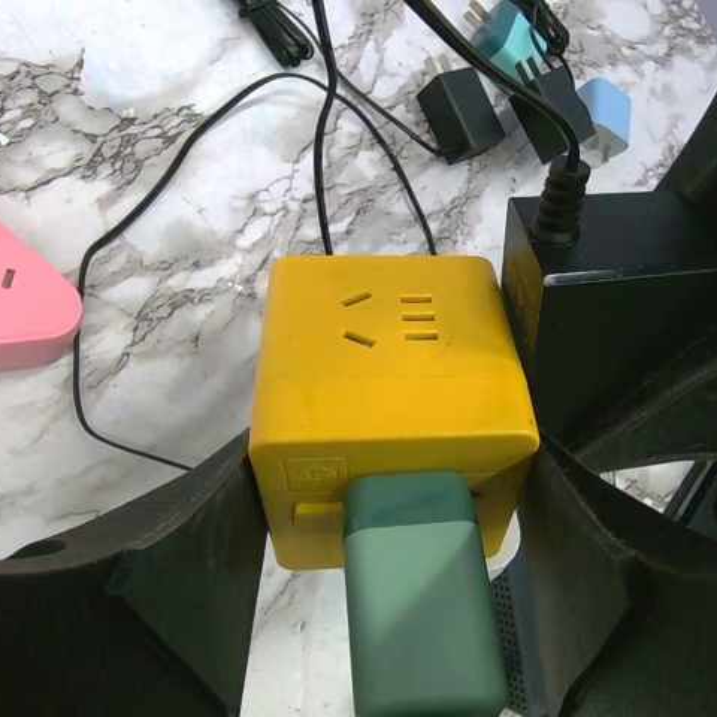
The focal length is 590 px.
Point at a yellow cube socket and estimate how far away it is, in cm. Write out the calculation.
Location: (392, 372)
Endpoints: (253, 413), (532, 413)
Size in the image = 532 - 253 = 279 px
True size: about 5.7 cm
Distance = focal length * true size / size in the image = 590 * 5.7 / 279 = 12.1 cm
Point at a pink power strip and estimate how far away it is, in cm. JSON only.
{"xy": [9, 306], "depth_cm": 20.3}
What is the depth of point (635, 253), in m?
0.120
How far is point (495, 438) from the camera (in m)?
0.117
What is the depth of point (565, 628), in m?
0.099
